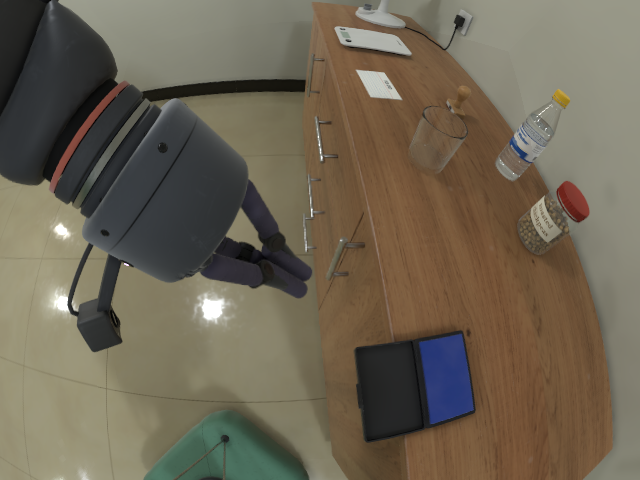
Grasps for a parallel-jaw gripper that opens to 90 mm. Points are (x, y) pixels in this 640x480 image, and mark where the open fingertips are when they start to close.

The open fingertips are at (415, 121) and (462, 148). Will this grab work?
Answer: Yes

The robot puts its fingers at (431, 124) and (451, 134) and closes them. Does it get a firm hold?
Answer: No

